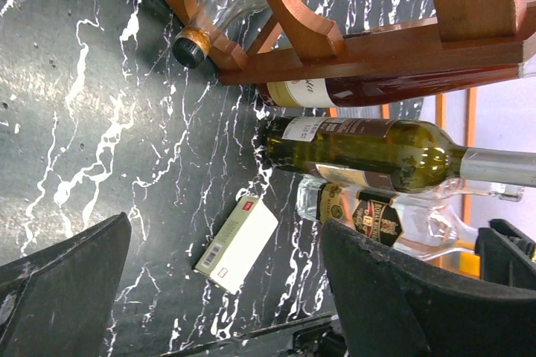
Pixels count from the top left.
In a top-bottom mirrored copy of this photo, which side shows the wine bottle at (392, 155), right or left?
Right.

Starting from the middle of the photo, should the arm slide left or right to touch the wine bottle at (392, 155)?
Right.

